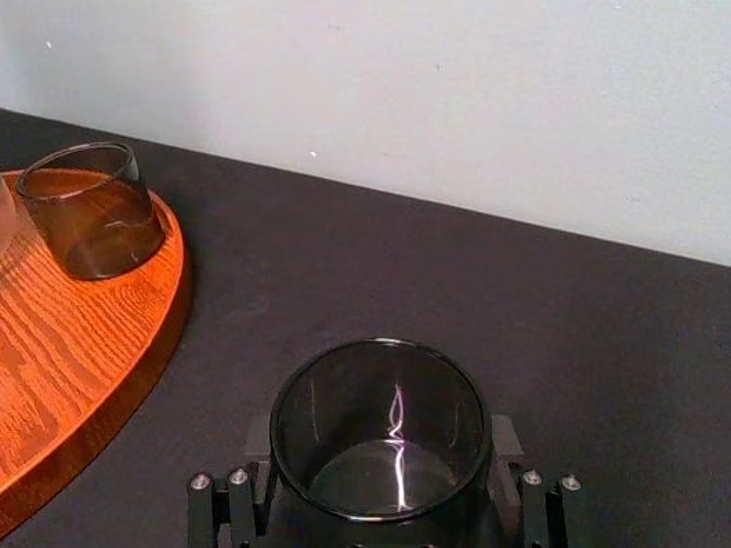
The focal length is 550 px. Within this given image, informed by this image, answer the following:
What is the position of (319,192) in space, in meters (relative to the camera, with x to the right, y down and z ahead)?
(-0.034, -0.060, 0.401)

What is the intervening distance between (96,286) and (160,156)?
19.1cm

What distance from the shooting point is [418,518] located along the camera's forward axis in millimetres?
154

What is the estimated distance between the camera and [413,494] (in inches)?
7.58

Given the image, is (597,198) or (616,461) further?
(597,198)

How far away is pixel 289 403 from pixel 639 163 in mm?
237

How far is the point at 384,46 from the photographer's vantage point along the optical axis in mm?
336

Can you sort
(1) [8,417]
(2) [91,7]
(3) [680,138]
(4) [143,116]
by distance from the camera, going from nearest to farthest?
(1) [8,417] → (3) [680,138] → (2) [91,7] → (4) [143,116]

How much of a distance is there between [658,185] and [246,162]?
30.6 centimetres

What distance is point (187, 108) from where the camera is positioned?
1.506ft

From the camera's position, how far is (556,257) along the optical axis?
1.045 feet

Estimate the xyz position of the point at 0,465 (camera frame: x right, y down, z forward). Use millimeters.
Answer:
(-157, 83, 231)

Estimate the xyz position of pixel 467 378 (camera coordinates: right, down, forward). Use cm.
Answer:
(3.4, 3.5, 18.2)

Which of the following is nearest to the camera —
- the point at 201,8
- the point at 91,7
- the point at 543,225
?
the point at 543,225

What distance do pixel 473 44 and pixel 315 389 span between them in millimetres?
223

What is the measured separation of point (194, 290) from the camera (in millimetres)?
322

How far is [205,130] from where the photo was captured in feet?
1.52

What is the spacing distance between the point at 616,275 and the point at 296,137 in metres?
0.25

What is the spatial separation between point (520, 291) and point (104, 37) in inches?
16.14

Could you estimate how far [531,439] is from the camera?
0.740 feet

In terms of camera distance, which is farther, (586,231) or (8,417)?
(586,231)

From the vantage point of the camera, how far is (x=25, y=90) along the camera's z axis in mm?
573
